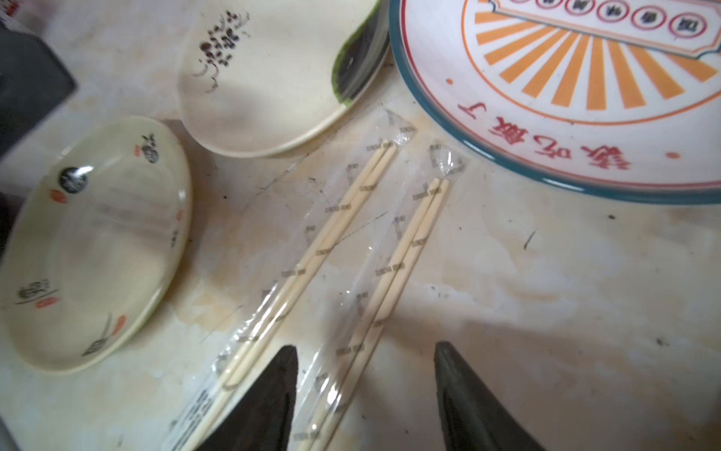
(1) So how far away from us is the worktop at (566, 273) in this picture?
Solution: ~0.107m
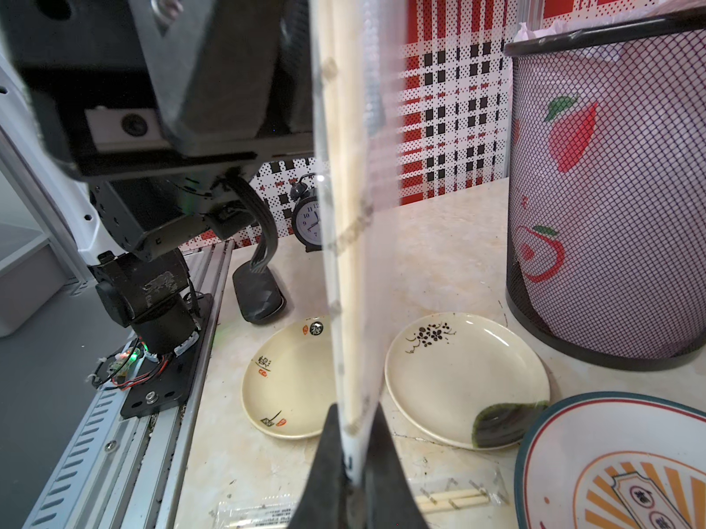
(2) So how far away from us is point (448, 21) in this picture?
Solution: ~0.609m
